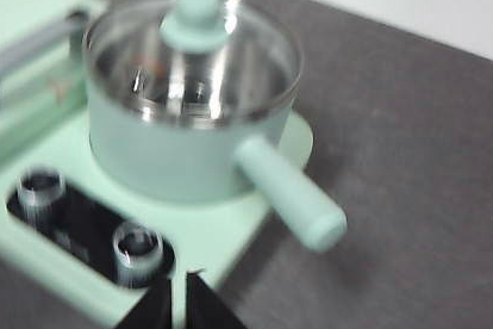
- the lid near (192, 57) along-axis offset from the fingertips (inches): 10
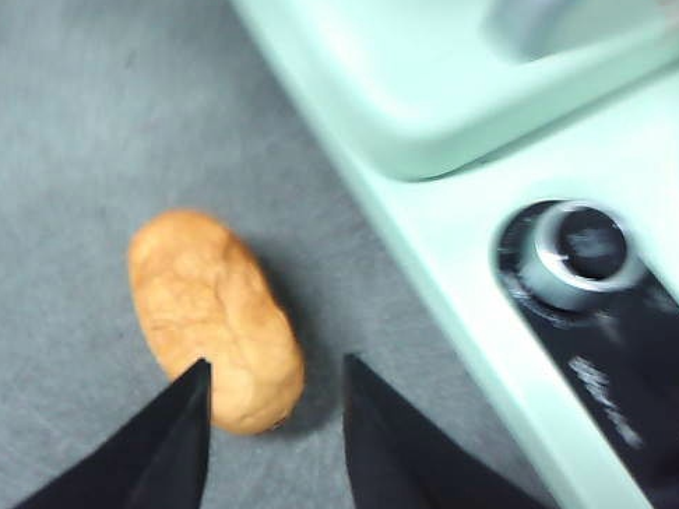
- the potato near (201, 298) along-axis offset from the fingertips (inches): 4
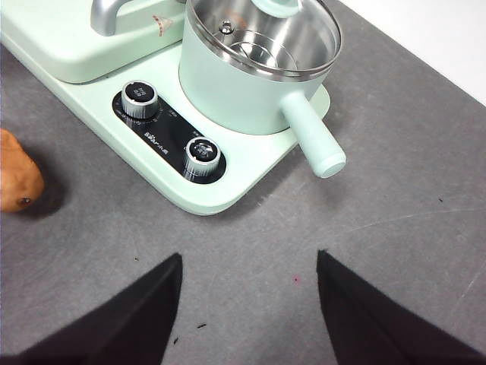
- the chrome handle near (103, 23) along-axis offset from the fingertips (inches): 10
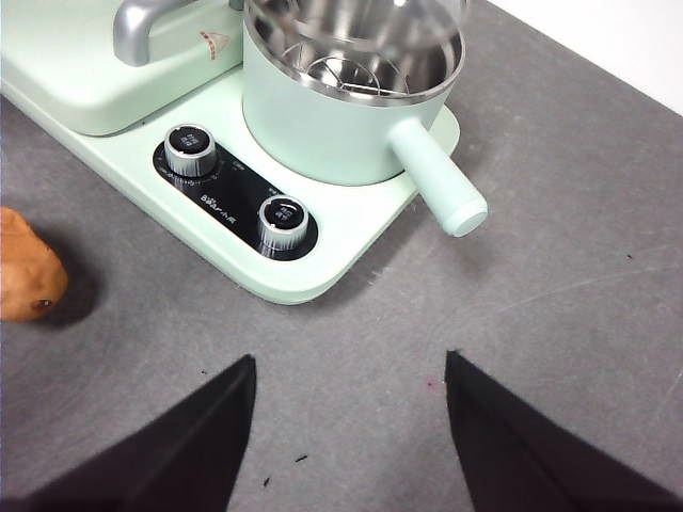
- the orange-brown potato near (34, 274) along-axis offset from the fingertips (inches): 6
